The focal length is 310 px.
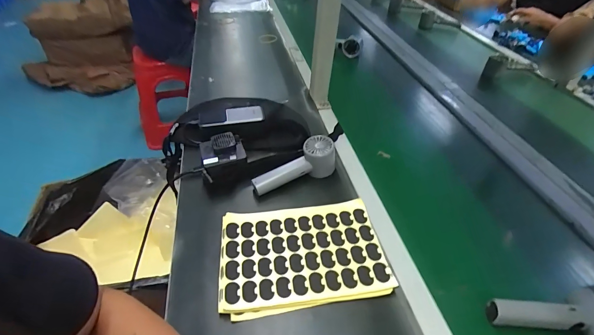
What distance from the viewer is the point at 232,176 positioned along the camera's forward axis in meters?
0.559

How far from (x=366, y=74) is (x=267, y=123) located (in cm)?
58.2

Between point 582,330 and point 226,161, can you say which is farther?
point 226,161

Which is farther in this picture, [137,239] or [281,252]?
[137,239]

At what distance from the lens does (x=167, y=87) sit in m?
1.923

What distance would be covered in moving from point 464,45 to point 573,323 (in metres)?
1.175

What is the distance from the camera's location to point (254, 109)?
2.147 feet

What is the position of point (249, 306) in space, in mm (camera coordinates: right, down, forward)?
(-60, 175, 391)

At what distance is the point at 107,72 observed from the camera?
2274mm

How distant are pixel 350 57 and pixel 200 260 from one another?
0.808m

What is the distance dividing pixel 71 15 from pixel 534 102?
2.673 metres

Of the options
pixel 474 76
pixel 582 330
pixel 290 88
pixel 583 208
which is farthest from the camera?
pixel 474 76

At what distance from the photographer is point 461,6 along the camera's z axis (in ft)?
4.671

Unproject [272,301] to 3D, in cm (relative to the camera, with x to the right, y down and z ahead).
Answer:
(-3.1, 16.9, 39.4)

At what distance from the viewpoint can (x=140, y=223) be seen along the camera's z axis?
0.894m

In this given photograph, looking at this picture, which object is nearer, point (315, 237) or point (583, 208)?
point (315, 237)

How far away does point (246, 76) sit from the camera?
1.242 m

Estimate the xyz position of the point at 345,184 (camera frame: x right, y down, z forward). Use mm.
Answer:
(87, 31, 557)

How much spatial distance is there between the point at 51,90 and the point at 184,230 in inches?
98.29

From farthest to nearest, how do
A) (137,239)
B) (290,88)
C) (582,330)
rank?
1. (290,88)
2. (137,239)
3. (582,330)

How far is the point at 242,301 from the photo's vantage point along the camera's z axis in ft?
1.291

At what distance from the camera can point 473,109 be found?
80.3 centimetres

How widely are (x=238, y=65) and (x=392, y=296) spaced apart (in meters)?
1.048
